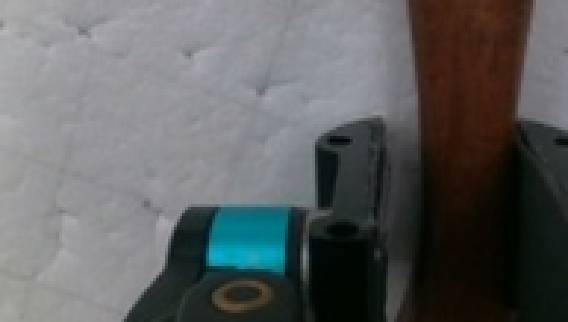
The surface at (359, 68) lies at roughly 100 millimeters from the camera.
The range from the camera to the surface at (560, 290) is 69 millimeters.
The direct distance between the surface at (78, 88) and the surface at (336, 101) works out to 37 millimeters.
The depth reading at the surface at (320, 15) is 99 millimeters.
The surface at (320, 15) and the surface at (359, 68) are 9 millimeters apart.
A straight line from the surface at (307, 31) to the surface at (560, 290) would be 50 millimeters long.
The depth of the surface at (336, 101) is 103 millimeters.
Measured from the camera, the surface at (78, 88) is 107 millimeters away.
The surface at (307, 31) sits 100 millimeters from the camera.
